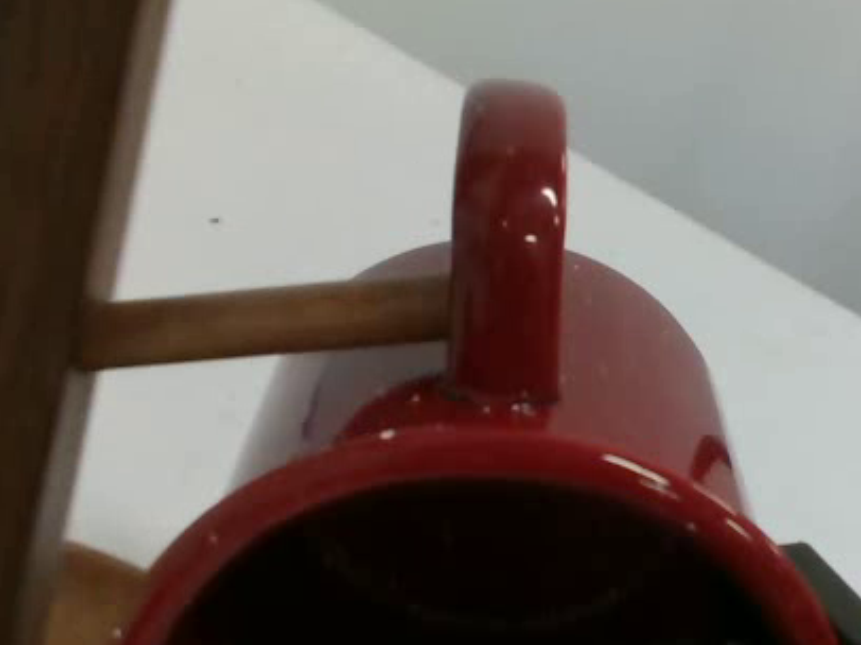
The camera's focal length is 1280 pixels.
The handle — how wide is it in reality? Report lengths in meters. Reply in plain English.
About 0.012 metres.
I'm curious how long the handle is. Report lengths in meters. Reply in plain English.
0.038 metres, roughly.
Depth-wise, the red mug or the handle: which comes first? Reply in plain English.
Closer: the handle
